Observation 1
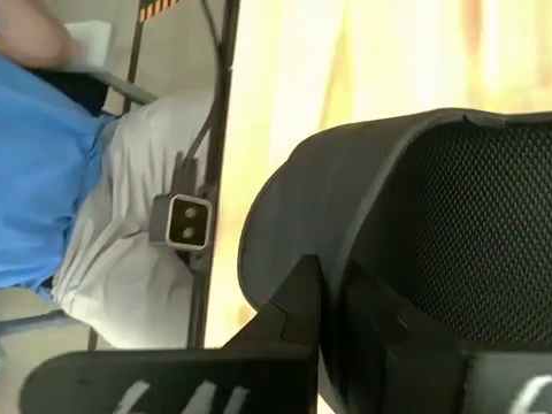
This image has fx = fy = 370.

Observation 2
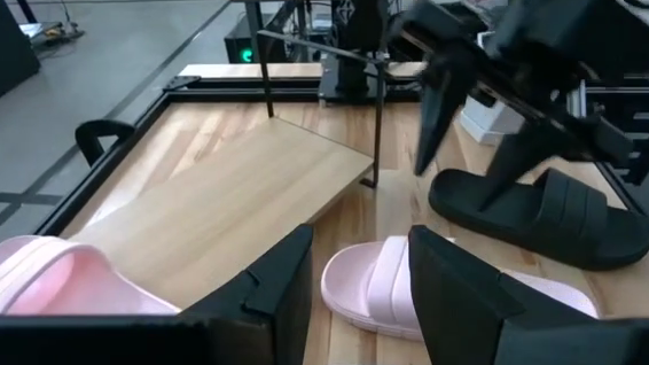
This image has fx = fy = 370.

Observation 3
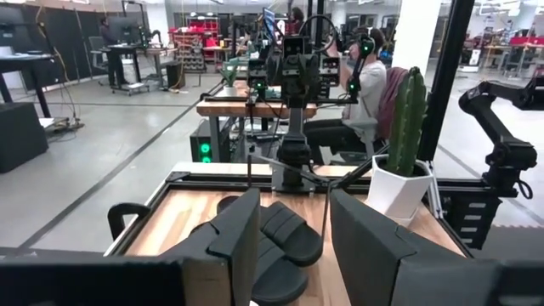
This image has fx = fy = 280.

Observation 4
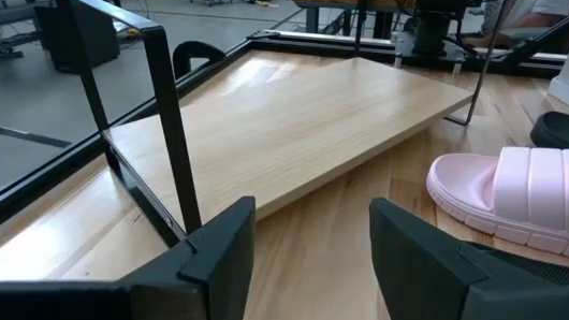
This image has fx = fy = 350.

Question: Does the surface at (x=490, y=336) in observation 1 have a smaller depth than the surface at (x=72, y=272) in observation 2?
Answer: yes

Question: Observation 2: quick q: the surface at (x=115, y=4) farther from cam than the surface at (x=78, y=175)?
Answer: yes

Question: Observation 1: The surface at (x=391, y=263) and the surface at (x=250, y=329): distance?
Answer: 87 mm

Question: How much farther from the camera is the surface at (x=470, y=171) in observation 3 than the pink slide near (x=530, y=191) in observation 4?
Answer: 2572 mm

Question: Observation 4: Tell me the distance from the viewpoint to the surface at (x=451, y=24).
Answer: 671 mm

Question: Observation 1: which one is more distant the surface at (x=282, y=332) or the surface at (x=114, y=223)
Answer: the surface at (x=114, y=223)

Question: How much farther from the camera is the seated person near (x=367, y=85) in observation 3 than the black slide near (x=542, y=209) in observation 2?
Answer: 1597 mm

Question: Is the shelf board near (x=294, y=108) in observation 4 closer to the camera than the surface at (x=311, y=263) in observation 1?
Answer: no

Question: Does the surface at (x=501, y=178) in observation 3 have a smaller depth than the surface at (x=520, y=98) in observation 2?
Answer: no

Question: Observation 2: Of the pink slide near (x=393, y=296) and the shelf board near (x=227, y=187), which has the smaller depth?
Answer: the pink slide

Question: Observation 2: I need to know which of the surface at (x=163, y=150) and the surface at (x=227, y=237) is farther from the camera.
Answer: the surface at (x=163, y=150)

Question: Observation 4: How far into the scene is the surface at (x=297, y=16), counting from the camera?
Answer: 4977 mm

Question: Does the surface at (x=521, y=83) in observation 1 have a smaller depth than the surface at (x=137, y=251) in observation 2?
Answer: yes

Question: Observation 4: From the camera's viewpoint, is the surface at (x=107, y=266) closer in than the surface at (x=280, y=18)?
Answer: yes

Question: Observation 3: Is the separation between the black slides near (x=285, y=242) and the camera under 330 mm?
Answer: no

